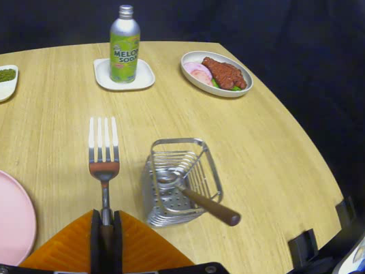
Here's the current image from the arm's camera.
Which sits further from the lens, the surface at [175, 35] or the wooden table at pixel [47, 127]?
Of the wooden table at pixel [47, 127] and the surface at [175, 35], the one farther from the camera is the surface at [175, 35].

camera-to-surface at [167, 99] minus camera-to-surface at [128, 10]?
Depth-wise, the surface at [167, 99] exceeds the surface at [128, 10] by 13.7cm.

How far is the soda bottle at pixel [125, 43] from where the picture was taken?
The distance from the camera to the soda bottle at pixel [125, 43] is 37.8cm.

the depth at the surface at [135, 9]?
The distance from the camera to the surface at [135, 9] is 59.0cm.

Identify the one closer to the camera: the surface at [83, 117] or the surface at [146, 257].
When the surface at [83, 117] and the surface at [146, 257] are compared by distance to the camera, the closer is the surface at [146, 257].

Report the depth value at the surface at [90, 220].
The depth at the surface at [90, 220] is 11.7cm.

